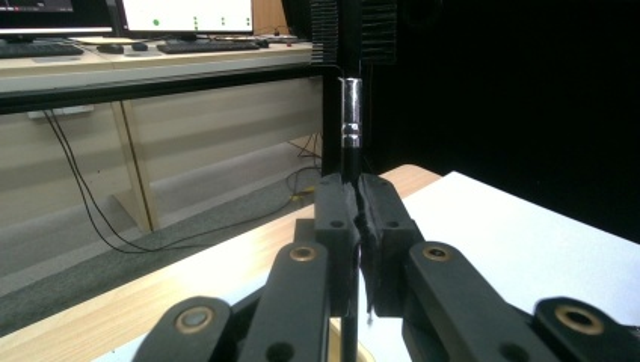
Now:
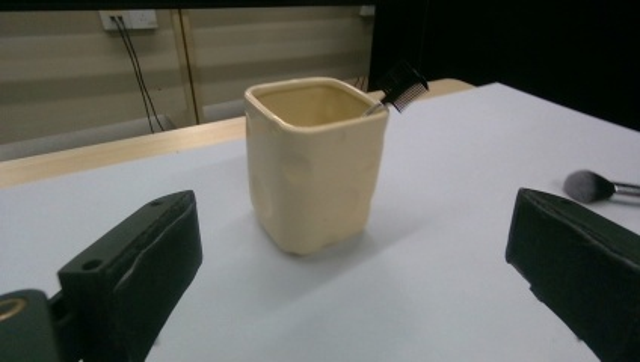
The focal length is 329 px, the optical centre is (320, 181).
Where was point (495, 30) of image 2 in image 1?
[438, 96]
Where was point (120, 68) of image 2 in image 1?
[48, 155]
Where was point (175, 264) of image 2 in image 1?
on the gripper
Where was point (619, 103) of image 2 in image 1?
[559, 165]
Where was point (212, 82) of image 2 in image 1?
[158, 157]
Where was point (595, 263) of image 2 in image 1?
on the gripper
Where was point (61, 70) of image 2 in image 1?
out of view
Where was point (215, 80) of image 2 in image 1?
[161, 155]
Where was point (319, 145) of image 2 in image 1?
out of view
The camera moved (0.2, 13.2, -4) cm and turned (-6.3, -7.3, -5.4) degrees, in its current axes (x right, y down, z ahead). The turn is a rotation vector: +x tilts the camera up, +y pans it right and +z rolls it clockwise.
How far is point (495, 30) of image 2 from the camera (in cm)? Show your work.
Same point in image 1: (438, 96)
Lens distortion: small
Corrected for the turn = (438, 96) rotated by (6.3, 7.3, 5.4) degrees = (503, 65)
Disparity in y = 65 − 30 = 35 px
Pixels from centre = 65 − 181 = -116 px
Depth = (focal length × move down − pixels from centre × move ahead) ÷ disparity = (329 × 13.2 − (-116) × (-4)) ÷ 35 = (4342.8 − 464) ÷ 35 = 3878.8 ÷ 35 = 110.8 cm
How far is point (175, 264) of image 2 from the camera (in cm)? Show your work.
Same point in image 1: it moves with the camera, so can't triangulate
Estimated depth ≈ 7.8 cm
